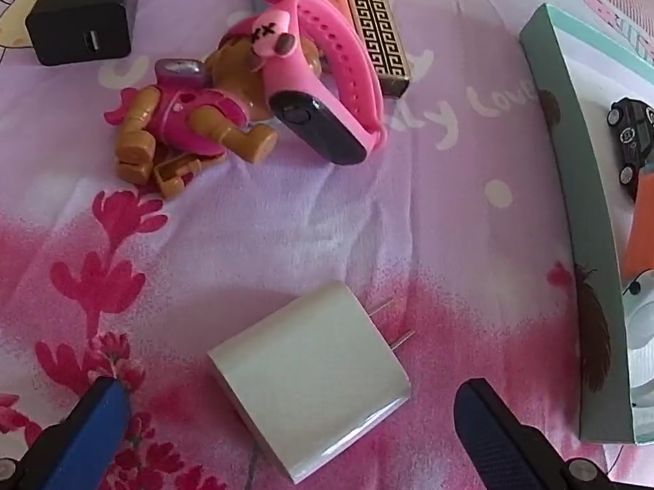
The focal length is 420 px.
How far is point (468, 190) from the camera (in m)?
0.16
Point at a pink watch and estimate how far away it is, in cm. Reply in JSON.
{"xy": [342, 127], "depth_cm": 12.7}
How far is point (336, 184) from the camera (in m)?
0.15
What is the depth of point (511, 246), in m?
0.15
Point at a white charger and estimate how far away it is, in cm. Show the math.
Pixel: (311, 377)
Endpoints: (271, 315), (355, 440)
Apparent size = sqrt((355 - 271)^2 + (440 - 315)^2) = 151 px
Real size: about 3.9 cm
Distance = focal length * real size / apparent size = 420 * 3.9 / 151 = 10.8 cm
